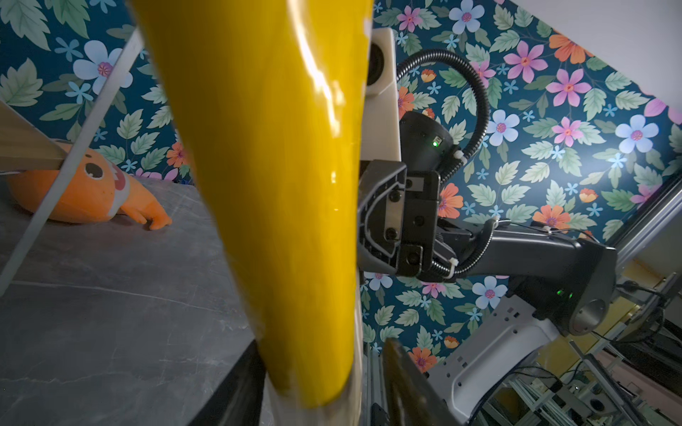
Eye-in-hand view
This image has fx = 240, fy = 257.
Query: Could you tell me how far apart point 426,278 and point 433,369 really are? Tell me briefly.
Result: My estimate is 249 millimeters.
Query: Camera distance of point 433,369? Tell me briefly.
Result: Roughly 391 millimeters from the viewpoint.
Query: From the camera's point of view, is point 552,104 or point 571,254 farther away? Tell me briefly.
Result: point 552,104
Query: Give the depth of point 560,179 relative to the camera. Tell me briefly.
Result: Roughly 619 millimeters.
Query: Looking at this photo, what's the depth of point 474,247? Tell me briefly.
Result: 273 millimeters, roughly.
